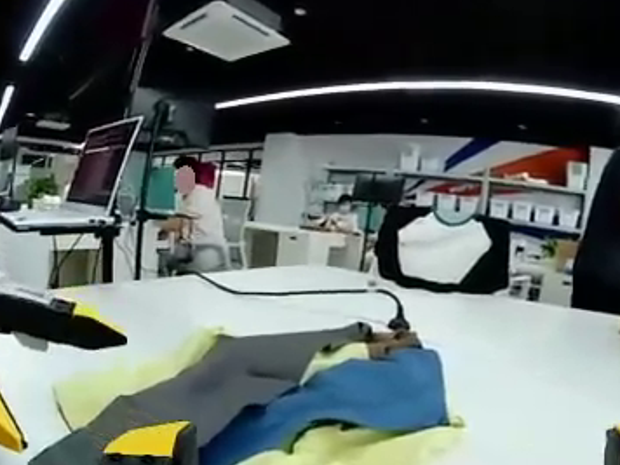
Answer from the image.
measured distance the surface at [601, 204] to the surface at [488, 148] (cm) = 401
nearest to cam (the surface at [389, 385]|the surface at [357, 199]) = surface at [389, 385]
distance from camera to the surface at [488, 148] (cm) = 479
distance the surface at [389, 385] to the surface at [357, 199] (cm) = 389
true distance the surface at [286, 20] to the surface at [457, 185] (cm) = 332
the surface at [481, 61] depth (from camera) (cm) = 324
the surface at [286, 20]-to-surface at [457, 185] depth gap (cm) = 186
